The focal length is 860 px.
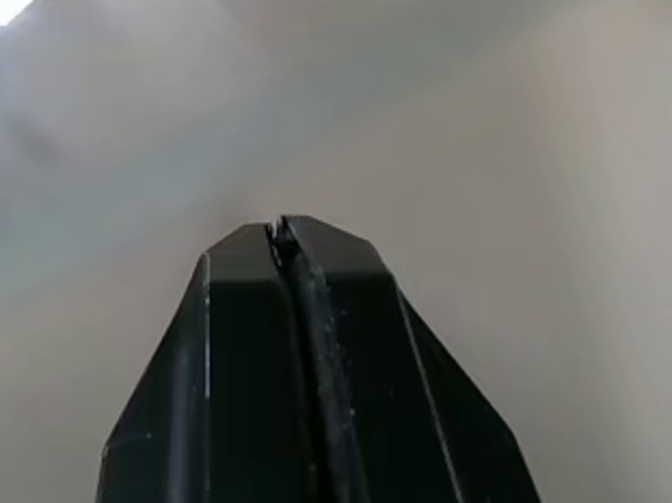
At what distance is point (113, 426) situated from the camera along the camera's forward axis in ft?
0.222

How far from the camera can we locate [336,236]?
86mm

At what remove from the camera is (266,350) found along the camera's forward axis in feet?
0.225

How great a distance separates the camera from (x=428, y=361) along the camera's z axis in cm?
7.0

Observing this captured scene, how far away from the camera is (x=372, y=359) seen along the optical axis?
6.8 cm

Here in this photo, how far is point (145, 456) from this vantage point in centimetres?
6.2

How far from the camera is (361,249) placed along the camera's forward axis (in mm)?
82

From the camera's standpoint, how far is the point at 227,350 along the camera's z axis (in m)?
0.068

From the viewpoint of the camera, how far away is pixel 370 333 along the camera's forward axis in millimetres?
70
